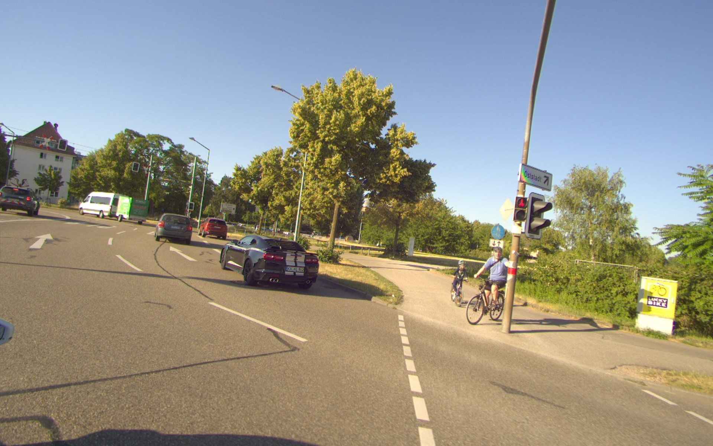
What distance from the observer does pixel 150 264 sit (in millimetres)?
11087

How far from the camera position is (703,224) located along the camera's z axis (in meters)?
13.7

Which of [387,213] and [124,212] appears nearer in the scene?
[387,213]

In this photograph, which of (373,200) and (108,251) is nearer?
(108,251)

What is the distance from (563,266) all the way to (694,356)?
11.3 meters

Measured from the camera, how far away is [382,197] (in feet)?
67.8

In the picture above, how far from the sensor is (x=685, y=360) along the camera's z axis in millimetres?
7738

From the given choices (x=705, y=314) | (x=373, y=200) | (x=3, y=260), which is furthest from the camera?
(x=373, y=200)

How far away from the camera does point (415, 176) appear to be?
65.1ft

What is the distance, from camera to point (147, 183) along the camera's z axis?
49145 mm

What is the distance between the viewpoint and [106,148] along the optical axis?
1989 inches

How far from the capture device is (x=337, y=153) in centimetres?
1720

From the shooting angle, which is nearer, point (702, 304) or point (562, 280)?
point (702, 304)

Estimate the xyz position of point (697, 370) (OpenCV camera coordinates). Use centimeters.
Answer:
(630, 245, 680)

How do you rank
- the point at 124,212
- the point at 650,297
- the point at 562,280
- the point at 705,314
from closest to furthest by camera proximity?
1. the point at 650,297
2. the point at 705,314
3. the point at 562,280
4. the point at 124,212

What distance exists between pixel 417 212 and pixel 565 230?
15.8 m

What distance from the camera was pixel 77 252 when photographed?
36.8 feet

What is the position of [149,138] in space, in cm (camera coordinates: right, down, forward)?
(-3311, -1444, 5818)

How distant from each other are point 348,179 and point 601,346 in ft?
42.9

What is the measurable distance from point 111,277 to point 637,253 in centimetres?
4181

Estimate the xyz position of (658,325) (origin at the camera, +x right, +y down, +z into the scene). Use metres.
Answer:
(8.21, 2.44, 10.03)

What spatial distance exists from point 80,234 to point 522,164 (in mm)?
18397

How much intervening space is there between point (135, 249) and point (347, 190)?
353 inches
